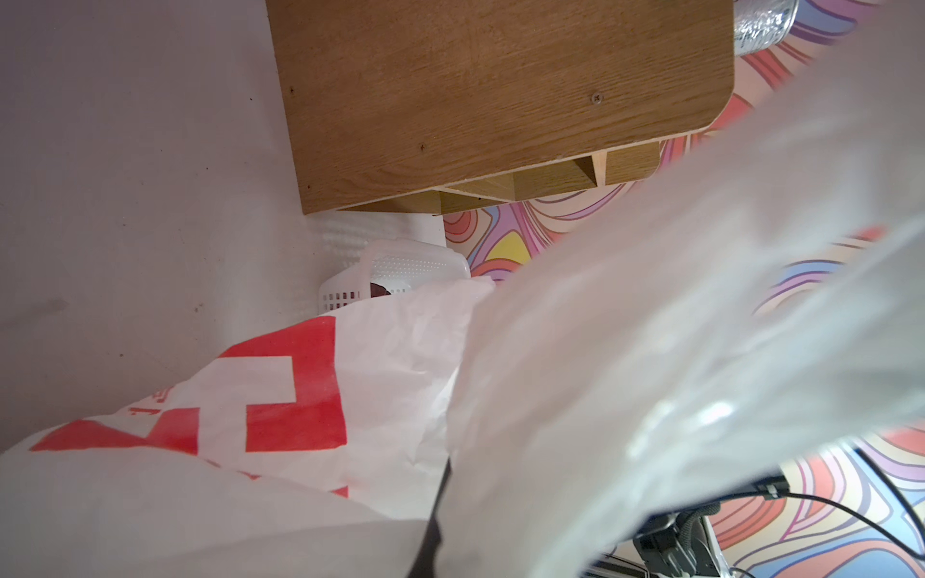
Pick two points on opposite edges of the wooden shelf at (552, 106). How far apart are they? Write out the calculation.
Actual size ≈ 40.7 cm
Edge pixels: (284, 106), (723, 106)
Size in pixels = 723 - 284 = 439 px
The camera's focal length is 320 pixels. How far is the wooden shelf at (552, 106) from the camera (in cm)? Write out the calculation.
Depth = focal length · actual size / size in pixels = 320 · 40.7 / 439 = 29.7 cm
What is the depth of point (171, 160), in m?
0.265
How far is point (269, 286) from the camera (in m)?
0.334
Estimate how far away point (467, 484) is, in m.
0.077
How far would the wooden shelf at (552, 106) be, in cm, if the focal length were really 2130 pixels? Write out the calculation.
Depth = focal length · actual size / size in pixels = 2130 · 40.7 / 439 = 197.5 cm
